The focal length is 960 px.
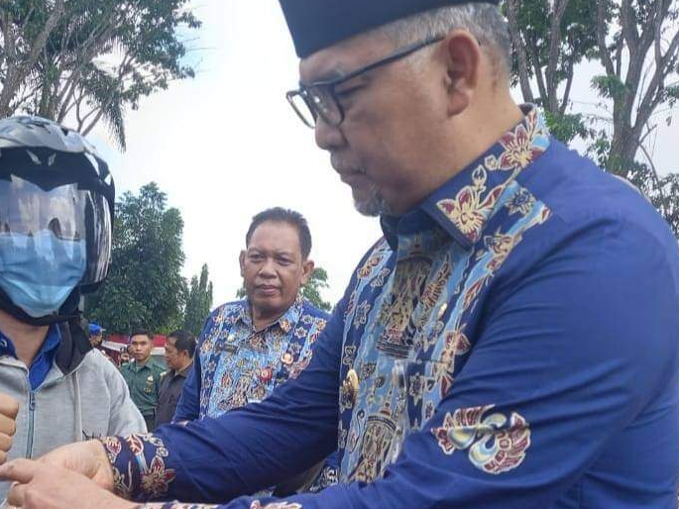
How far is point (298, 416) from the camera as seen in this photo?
2.02m

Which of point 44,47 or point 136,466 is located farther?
point 44,47

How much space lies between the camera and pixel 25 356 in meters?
2.04

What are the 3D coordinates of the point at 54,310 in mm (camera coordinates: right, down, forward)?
(-608, 119, 1992)

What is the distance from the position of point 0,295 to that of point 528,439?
46.1 inches

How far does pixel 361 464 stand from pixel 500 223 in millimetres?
493

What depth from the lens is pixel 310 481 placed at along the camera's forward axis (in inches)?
109

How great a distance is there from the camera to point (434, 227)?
1649 mm

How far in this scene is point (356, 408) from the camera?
175cm

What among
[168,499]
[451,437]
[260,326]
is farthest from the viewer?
[260,326]

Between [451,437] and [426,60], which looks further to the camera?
[426,60]

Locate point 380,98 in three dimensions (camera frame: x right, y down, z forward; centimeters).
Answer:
(6, -25, 157)

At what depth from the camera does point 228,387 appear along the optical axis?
4.67 m

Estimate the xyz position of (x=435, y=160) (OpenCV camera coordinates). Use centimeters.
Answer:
(16, -15, 159)

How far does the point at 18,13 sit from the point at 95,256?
14.6 meters

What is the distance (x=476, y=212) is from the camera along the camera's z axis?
1.57 metres

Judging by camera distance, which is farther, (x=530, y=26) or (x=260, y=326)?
(x=530, y=26)

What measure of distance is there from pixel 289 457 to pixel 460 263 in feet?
2.19

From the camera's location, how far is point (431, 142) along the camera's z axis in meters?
1.58

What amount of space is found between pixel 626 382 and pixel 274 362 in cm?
337

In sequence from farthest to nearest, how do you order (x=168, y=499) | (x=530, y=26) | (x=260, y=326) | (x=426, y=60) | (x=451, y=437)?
(x=530, y=26)
(x=260, y=326)
(x=168, y=499)
(x=426, y=60)
(x=451, y=437)

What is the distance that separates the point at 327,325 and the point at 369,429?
452 mm

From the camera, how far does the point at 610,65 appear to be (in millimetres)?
13238
